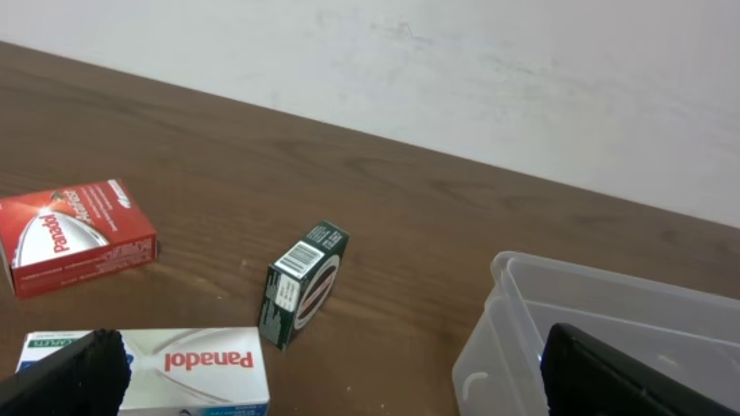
Where should a highlight box go to cover the white box at <196, 388>, right or left?
Answer: left
Where, left or right, would the white box at <196, 388> be in a left-right mirrored copy of the picture?
Answer: right
